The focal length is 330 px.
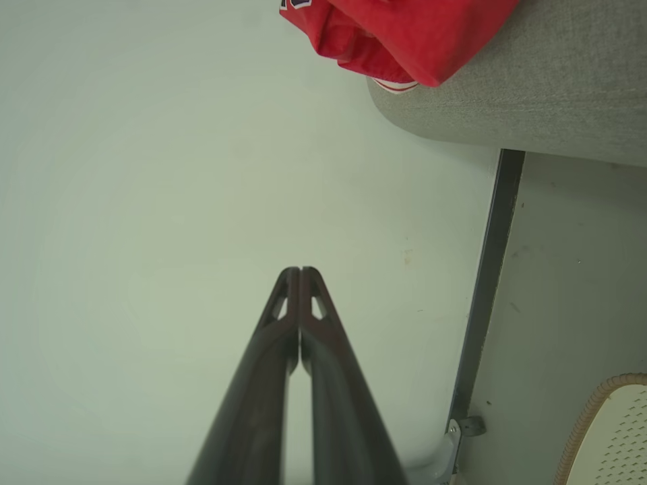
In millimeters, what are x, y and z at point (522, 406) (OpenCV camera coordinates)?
(393, 324, 631)

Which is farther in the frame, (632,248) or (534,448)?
(534,448)

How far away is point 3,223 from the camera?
504 mm

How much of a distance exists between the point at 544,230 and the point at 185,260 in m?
0.624

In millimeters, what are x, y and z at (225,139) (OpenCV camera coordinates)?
(-150, -156, 513)

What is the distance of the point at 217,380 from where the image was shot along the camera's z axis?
685 mm

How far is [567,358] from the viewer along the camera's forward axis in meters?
0.532

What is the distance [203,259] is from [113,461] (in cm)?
59.7

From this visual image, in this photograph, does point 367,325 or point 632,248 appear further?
point 367,325

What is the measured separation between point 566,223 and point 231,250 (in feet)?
1.803

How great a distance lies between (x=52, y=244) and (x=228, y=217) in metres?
0.295

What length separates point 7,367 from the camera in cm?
60.0

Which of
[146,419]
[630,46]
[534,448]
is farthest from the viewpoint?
[146,419]

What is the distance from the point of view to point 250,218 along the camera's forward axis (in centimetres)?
56.5

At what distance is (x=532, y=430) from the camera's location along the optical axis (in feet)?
1.987

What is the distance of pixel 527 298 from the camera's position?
2.018 ft

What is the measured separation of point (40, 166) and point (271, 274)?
1.292ft

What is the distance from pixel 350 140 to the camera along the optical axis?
0.539m

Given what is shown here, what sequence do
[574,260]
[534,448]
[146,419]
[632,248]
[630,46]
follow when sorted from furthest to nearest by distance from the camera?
[146,419], [534,448], [574,260], [632,248], [630,46]

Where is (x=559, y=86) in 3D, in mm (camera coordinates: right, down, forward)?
(116, -77, 168)

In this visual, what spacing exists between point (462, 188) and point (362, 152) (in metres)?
0.195

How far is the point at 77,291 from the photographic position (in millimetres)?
562

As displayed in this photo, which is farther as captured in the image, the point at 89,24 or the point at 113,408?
the point at 113,408
